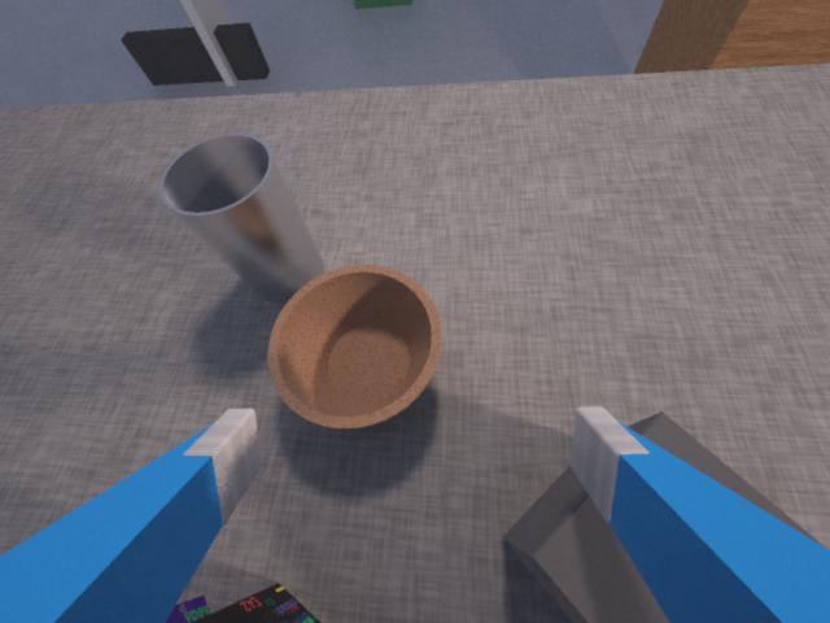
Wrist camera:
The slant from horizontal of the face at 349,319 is 60°.
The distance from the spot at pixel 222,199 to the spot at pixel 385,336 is 0.124 meters.
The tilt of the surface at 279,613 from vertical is 0°.
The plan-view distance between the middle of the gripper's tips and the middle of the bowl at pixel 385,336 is 0.065 meters.
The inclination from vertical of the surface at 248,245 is 2°.
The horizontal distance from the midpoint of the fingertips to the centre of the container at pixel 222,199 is 0.157 meters.
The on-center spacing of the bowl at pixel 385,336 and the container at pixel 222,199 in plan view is 0.092 meters.
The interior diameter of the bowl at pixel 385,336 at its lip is 0.076 meters.
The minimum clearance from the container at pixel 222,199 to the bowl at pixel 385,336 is 0.023 meters.
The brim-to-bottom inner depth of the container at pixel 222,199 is 0.084 meters.
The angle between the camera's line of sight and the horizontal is 62°.
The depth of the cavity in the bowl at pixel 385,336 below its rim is 0.035 meters.
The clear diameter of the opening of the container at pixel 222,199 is 0.051 meters.
